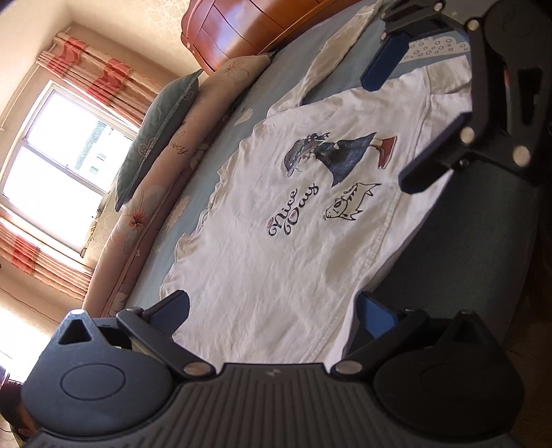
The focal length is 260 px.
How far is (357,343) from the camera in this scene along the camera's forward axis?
16.1cm

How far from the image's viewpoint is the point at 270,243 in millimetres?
302

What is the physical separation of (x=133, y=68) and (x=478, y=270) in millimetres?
2837

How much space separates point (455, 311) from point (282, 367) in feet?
0.411

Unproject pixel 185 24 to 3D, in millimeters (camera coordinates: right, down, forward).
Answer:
(-589, -1387, 1212)

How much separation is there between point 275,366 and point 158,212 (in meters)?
1.045

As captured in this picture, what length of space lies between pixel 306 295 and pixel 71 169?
9.423 feet

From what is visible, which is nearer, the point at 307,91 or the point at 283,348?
the point at 283,348

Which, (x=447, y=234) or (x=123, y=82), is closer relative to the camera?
(x=447, y=234)

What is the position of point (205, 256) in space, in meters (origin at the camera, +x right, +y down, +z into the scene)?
(-0.127, 0.042, 0.461)

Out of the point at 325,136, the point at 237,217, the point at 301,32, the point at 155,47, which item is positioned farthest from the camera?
the point at 155,47

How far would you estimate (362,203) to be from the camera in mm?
223

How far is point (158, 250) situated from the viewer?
823mm

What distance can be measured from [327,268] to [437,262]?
9.6 cm

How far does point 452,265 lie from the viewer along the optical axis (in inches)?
5.42

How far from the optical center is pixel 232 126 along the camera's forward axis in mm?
831

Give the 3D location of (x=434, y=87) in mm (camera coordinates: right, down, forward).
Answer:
(172, -156, 202)

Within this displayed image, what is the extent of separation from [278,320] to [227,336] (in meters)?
0.084

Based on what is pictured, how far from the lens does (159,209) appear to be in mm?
983

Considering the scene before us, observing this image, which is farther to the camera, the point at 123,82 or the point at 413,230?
the point at 123,82

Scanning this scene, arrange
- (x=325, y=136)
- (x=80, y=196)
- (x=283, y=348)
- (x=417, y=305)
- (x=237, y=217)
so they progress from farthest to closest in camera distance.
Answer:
(x=80, y=196)
(x=237, y=217)
(x=325, y=136)
(x=283, y=348)
(x=417, y=305)

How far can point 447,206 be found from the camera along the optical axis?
0.156m

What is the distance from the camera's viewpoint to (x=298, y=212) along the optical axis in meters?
0.289
